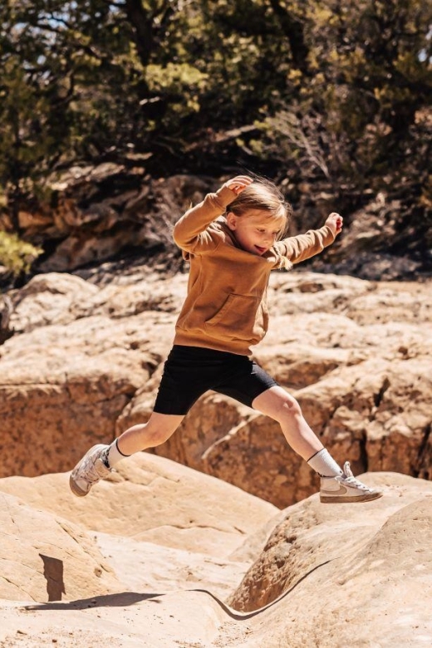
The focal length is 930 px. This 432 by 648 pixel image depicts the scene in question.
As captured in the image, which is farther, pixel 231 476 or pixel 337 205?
pixel 337 205

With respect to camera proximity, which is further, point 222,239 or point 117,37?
point 117,37

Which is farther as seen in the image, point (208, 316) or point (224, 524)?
point (224, 524)

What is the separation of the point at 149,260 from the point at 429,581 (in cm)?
1231

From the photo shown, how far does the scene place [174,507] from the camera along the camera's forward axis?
6035 mm

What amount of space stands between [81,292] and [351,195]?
504cm

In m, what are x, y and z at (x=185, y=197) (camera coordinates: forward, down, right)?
(15.48, -2.10, -0.50)

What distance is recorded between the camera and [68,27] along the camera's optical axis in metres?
16.5

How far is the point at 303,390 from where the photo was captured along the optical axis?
703 cm

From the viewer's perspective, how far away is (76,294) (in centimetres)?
1067

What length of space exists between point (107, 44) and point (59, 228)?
10.9ft

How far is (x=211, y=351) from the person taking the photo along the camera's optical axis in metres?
4.25

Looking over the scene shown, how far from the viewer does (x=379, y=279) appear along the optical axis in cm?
1149

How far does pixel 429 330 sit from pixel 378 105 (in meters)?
6.62

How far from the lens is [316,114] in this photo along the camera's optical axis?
14148 mm

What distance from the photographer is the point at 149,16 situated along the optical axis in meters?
16.9

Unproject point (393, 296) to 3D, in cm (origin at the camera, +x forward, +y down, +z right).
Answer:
(871, -26, 165)

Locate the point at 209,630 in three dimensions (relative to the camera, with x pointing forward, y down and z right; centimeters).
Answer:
(346, 114, -2)

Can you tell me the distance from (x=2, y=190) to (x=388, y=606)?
1355 cm

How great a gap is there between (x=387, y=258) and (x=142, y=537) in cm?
716

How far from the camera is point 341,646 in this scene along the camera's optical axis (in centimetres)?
276

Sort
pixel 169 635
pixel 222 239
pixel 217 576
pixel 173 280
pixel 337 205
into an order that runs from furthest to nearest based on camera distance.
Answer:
pixel 337 205 → pixel 173 280 → pixel 217 576 → pixel 222 239 → pixel 169 635

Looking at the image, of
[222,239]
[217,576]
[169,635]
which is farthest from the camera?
[217,576]
